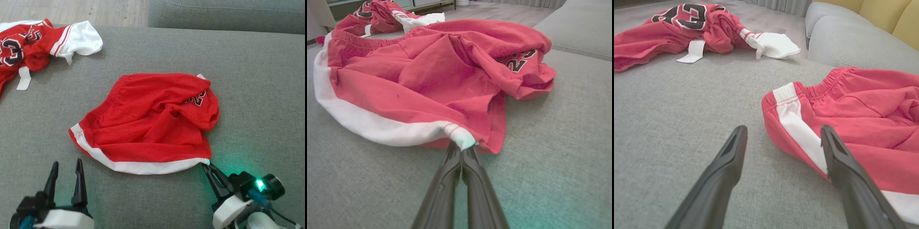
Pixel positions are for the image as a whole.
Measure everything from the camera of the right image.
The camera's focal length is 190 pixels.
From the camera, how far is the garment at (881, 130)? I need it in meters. It's 0.176 m away.
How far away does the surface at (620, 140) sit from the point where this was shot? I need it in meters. Close to 0.170 m.
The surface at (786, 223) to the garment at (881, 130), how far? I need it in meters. Close to 0.127 m.
